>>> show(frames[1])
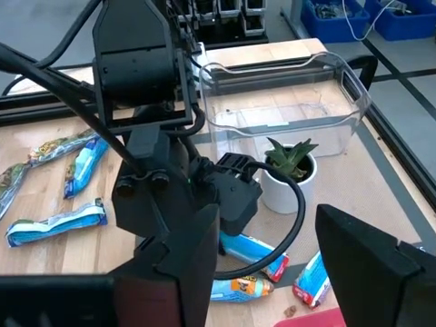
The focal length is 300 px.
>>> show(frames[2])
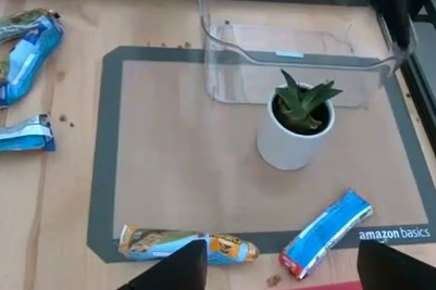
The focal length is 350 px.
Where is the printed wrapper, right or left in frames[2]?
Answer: left
